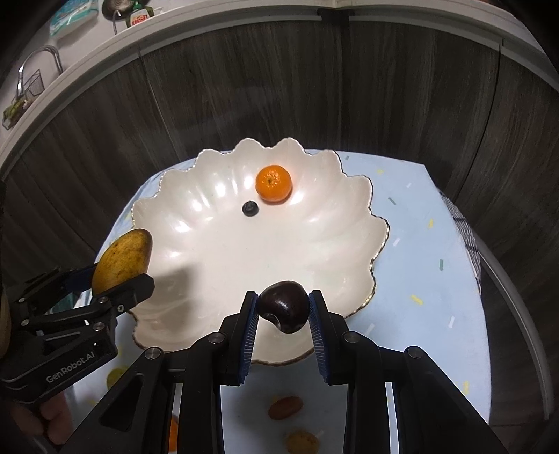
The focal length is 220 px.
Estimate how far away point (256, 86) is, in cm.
38.4
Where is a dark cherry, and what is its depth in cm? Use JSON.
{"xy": [284, 303], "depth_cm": 10.6}
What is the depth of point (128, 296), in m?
0.109
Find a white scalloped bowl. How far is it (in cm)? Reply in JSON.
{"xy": [323, 238], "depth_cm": 23.8}
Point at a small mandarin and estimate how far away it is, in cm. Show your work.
Pixel: (274, 185)
Opposite edges: (273, 165), (273, 202)
Span in pixels = 202 - 165 = 37 px
Actual span ≈ 4.7 cm
Distance from the camera = focal length × actual span / span in pixels = 220 × 4.7 / 37 = 27.9 cm
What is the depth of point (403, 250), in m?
0.224
